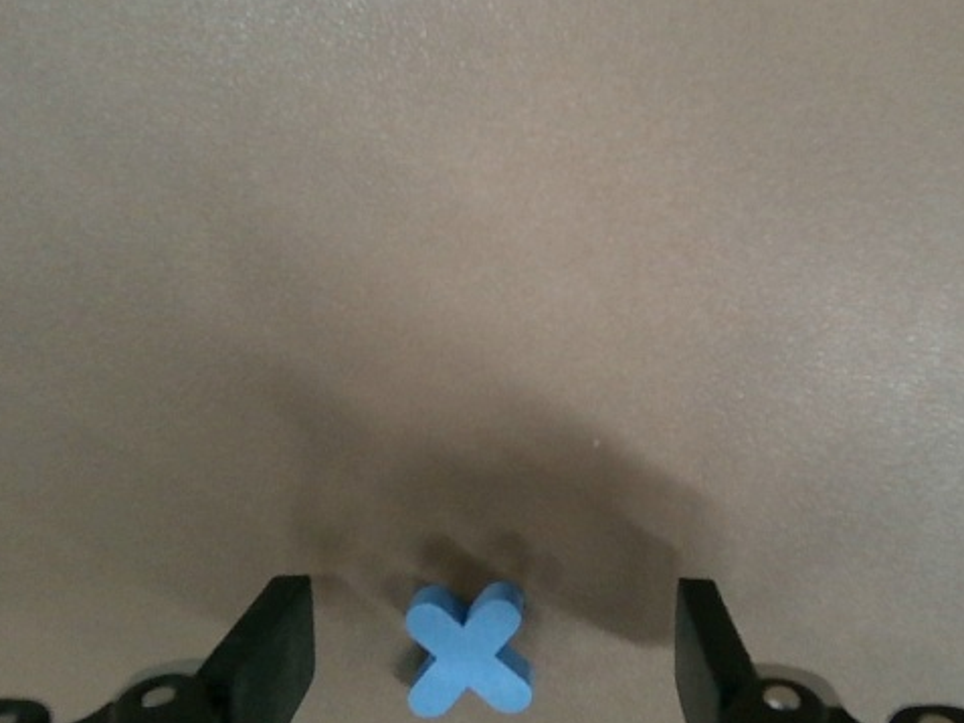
Camera-to-blue cross-shaped letter at 465,639 range (centimeters)? Digits only.
Answer:
15.0
Relative to my fingertips, how far to the side is the blue cross-shaped letter at 465,639 (centimeters)?
Answer:
left 0.4
